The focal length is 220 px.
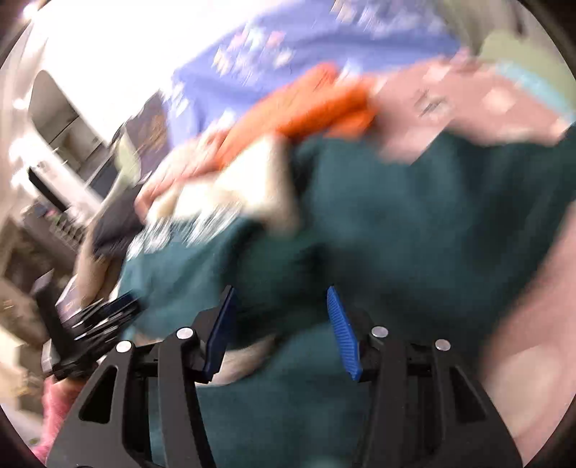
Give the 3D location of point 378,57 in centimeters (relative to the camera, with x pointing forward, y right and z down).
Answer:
(57.6, 34.3, -65.5)

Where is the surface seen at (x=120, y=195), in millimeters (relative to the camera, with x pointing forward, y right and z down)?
(502, -478, -109)

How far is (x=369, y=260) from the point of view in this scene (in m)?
0.154

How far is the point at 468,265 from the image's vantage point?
0.376ft

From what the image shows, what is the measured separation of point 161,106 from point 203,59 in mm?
338

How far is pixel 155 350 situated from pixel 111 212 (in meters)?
0.545

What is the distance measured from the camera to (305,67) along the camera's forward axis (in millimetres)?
686

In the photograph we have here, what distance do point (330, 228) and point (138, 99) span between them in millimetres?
1458

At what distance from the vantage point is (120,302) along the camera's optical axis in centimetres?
25.1

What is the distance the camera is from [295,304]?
0.160 metres

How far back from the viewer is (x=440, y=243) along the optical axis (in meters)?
0.133

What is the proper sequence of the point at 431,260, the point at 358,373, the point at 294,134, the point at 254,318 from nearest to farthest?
the point at 358,373, the point at 431,260, the point at 254,318, the point at 294,134

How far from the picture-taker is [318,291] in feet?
0.528

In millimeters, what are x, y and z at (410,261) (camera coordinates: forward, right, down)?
(139, 88, 20)

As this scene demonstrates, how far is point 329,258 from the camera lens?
170 millimetres

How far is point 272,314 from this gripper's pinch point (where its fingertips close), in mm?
41

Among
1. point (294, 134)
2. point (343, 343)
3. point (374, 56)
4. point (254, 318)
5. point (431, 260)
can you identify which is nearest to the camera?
point (343, 343)

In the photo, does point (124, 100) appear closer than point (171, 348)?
No

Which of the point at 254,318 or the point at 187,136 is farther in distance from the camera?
the point at 187,136

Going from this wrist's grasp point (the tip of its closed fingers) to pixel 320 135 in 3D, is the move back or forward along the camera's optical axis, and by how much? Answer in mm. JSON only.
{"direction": "forward", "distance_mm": 135}

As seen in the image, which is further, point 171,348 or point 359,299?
point 359,299

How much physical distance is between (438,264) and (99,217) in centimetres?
66.5

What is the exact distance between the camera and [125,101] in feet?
3.106

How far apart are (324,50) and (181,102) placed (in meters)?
0.710

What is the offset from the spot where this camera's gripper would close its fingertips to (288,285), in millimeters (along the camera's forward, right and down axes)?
(34, 0, 3)

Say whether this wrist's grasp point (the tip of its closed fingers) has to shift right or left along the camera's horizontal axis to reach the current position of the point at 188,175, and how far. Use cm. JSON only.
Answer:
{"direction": "left", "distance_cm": 16.7}

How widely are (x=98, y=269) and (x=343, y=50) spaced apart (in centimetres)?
108.8
